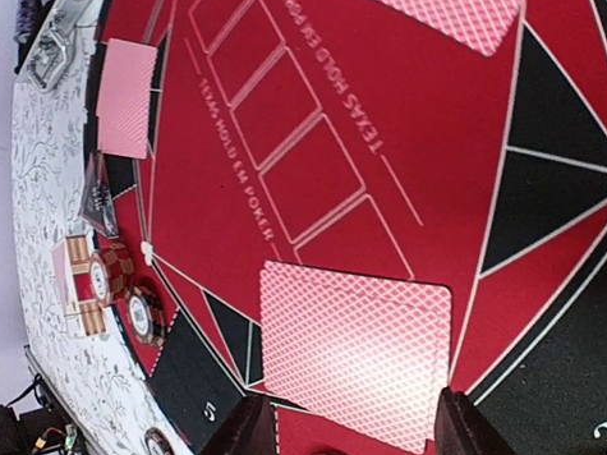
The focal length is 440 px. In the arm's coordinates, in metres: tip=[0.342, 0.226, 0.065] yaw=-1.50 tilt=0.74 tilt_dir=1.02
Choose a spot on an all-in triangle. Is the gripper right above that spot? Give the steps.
All-in triangle: at (552, 122)
Where the gripper would land: (454, 336)
Gap right in the image ≈ 0.032 m
Gap up in the image ≈ 0.070 m
Image right, in the arm's axes = (cos(yaw), sin(yaw)) = (cos(-1.50), sin(-1.50)) = (0.071, -0.997)
Image up, in the arm's axes = (-sin(yaw), cos(yaw)) = (0.997, 0.071)
Move = gap right · image right + gap up · image up = 0.032 · (0.071, -0.997) + 0.070 · (0.997, 0.071) = (0.072, -0.027) m
Goal = tip + move = (0.342, 0.226) + (0.072, -0.027) = (0.414, 0.199) m
Distance to move = √(0.072² + (-0.027)²) = 0.077 m
Lined up (within 0.02 m)? 0.077 ≥ 0.02, so no
